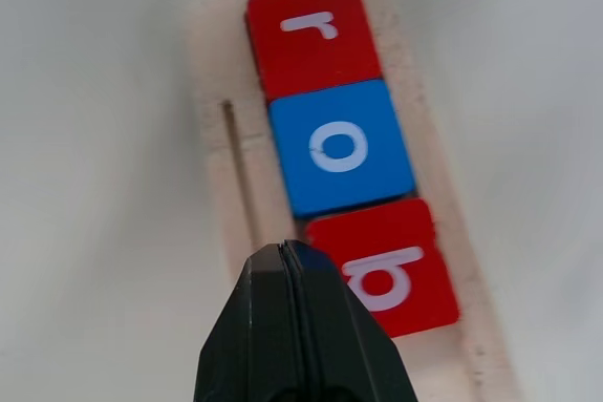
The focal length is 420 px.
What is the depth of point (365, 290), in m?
0.10
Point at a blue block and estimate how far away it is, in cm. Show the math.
Pixel: (343, 154)
Endpoints: (280, 161), (400, 132)
Span in pixels = √((400 − 280)² + (161 − 132)²) = 123 px
Actual span ≈ 3.3 cm
Depth = focal length × actual span ÷ span in pixels = 420 × 3.3 ÷ 123 = 11.3 cm
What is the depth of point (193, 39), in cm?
12.4
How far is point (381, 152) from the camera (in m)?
0.11
